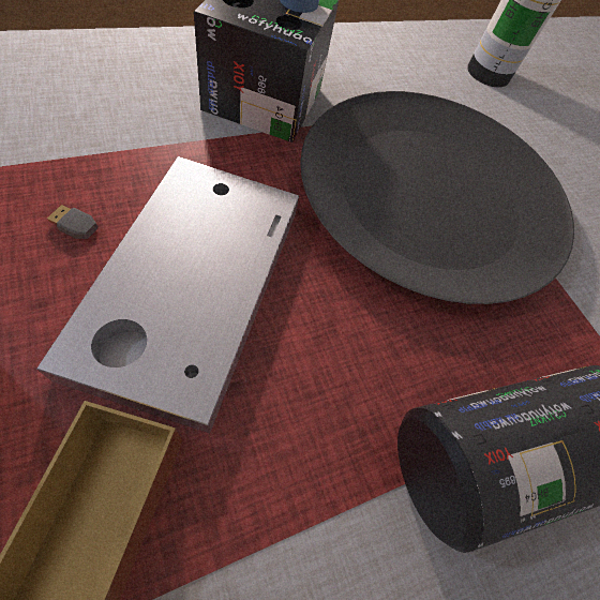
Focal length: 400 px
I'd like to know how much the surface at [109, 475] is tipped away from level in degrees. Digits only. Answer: 0
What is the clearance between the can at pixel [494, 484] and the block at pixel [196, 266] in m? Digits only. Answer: 0.10
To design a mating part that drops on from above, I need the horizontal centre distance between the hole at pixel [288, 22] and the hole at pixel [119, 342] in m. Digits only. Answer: 0.25
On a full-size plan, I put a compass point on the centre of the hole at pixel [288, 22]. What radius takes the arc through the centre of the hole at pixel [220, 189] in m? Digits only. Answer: 0.12
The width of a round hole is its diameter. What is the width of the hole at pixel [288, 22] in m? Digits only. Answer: 0.02
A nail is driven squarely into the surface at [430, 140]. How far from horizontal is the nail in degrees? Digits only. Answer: 90
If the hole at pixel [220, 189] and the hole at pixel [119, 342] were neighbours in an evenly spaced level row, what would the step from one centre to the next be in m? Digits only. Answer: 0.13
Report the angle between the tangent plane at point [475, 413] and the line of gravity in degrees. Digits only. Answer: 50
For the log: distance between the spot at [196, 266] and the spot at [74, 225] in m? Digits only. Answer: 0.09
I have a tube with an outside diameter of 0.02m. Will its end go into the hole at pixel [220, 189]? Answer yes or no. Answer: no
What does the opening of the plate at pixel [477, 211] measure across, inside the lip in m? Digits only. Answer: 0.23
